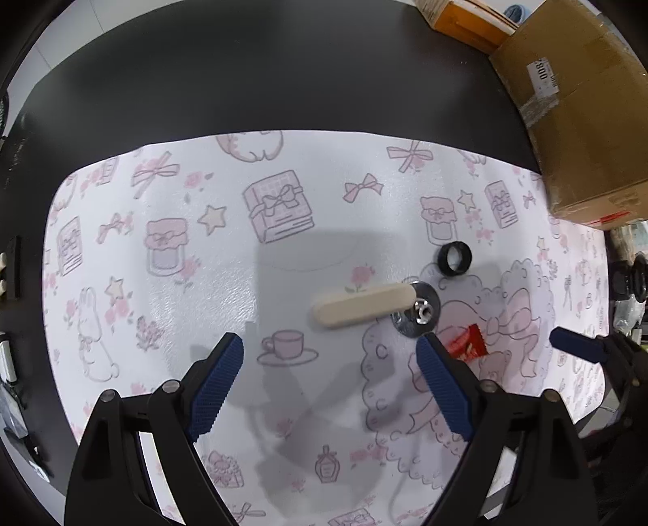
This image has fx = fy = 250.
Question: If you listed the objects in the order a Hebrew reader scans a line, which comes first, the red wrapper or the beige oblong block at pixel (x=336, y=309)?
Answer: the red wrapper

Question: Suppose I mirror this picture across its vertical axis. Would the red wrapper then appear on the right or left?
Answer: left

